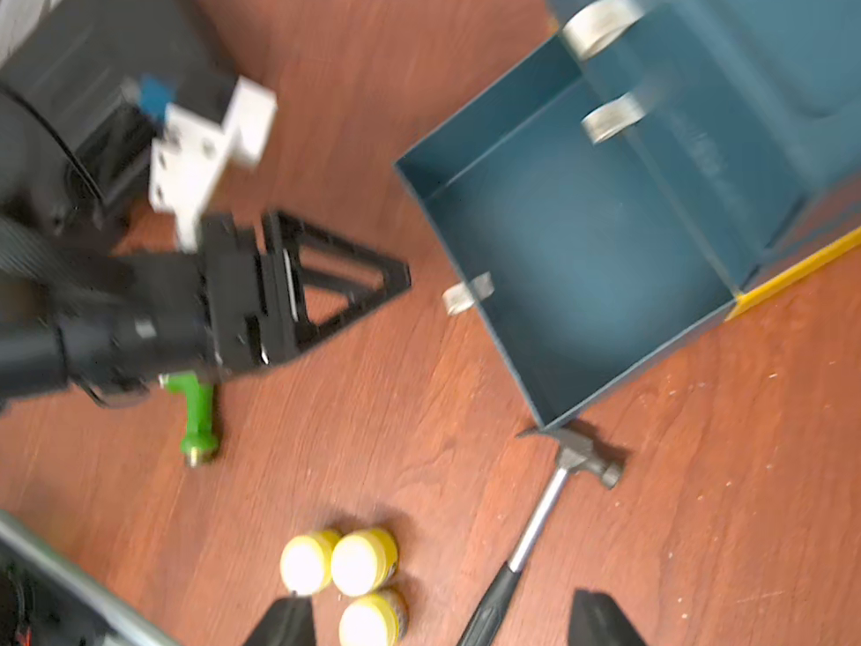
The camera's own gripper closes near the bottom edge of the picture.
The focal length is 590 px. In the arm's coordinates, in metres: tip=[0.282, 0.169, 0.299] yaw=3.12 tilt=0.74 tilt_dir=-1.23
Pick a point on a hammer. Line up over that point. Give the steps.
Hammer: pixel (576, 453)
Where the gripper would land: (594, 491)
Offset right in the image ≈ -0.008 m
Offset up in the image ≈ 0.022 m
Image right, in the arm's axes = (cos(yaw), sin(yaw)) = (cos(3.12), sin(3.12)) = (-1.000, 0.022)
Image up, in the arm's axes = (-sin(yaw), cos(yaw)) = (-0.022, -1.000)
Move = offset right × image right + offset up × image up = -0.008 × (-1.000, 0.022) + 0.022 × (-0.022, -1.000) = (0.008, -0.022) m
Goal = tip + move = (0.282, 0.169) + (0.008, -0.022) = (0.290, 0.147) m
Length of the move = √(0.008² + (-0.022)²) = 0.023 m
Lined up before moving (within 0.02 m)? 0.023 ≥ 0.02, so no
